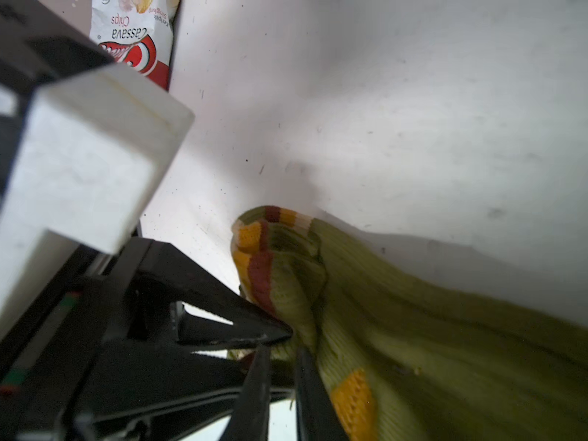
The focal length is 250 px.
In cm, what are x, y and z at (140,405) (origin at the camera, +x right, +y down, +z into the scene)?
(-4.7, 5.3, 7.4)

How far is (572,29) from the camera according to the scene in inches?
2.79

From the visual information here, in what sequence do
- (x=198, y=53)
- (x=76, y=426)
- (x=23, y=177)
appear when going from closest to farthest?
(x=23, y=177)
(x=76, y=426)
(x=198, y=53)

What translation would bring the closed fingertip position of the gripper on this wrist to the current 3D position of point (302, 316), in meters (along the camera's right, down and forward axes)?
(0.010, -0.007, 0.021)

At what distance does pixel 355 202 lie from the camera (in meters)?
0.118

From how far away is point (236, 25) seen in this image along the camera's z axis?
8.79 inches

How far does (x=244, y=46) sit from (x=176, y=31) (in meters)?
0.257

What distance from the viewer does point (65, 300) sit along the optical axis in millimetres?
86

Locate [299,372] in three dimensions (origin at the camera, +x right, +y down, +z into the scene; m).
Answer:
(0.002, 0.045, 0.079)

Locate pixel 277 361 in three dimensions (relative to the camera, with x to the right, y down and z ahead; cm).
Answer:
(-0.8, 6.2, 11.7)

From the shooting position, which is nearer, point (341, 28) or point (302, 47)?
point (341, 28)

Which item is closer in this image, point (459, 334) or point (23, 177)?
point (23, 177)

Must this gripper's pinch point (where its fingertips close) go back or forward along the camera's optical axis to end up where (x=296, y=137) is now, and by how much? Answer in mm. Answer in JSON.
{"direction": "forward", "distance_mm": 56}

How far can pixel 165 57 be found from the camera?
363mm

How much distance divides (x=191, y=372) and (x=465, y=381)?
92 millimetres

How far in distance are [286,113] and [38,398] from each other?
16.0cm

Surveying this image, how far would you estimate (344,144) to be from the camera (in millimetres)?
124

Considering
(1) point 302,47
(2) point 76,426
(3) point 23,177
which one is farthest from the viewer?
(1) point 302,47

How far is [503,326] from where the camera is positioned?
7.8cm

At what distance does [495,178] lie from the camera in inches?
3.18

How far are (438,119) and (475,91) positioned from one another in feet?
0.040

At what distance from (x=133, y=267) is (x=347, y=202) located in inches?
3.93

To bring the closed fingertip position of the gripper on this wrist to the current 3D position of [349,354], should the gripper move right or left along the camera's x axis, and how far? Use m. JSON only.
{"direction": "right", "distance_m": 0.029}

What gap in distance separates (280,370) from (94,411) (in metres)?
0.067

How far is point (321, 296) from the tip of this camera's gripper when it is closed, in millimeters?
37

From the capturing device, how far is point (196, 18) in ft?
1.024

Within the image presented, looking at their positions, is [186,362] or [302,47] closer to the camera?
[186,362]
